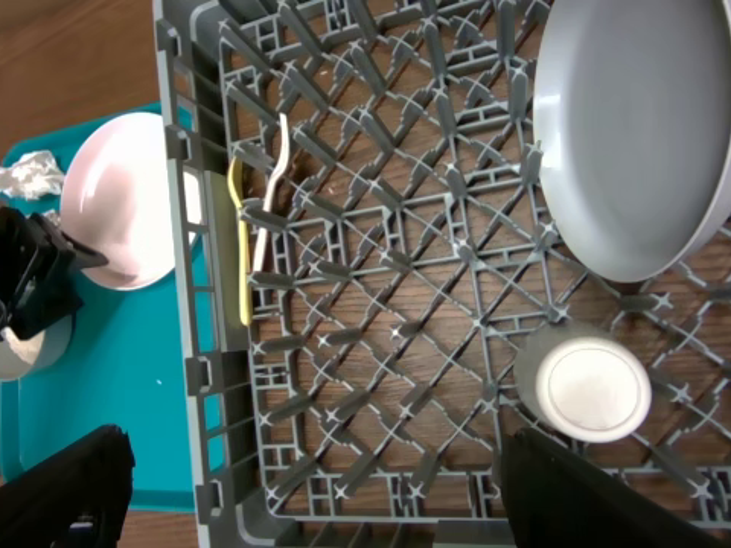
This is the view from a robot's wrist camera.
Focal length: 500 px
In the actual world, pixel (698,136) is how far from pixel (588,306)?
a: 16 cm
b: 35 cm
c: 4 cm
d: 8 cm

a

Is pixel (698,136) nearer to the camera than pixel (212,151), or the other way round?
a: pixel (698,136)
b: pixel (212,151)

a

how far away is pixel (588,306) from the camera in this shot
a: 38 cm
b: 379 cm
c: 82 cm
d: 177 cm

a

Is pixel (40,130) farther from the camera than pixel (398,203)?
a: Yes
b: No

a

